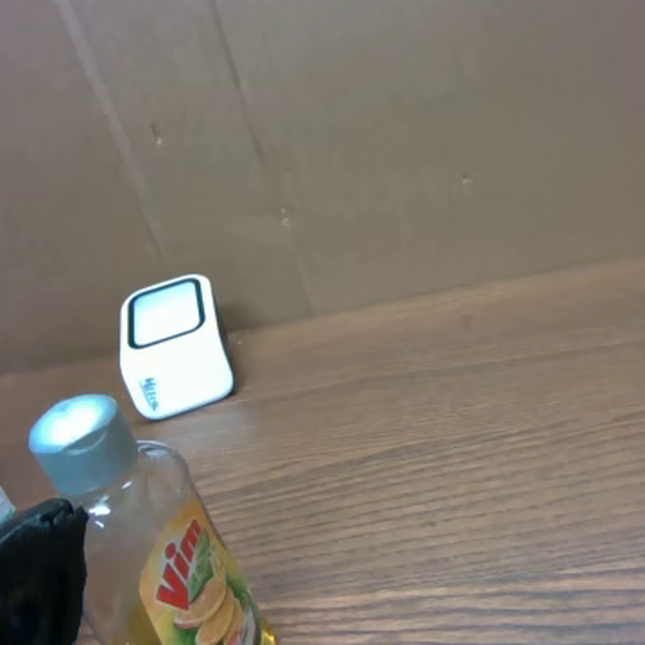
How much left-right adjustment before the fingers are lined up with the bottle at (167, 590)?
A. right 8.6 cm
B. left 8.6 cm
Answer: B
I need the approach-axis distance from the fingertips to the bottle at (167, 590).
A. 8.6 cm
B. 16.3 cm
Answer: A
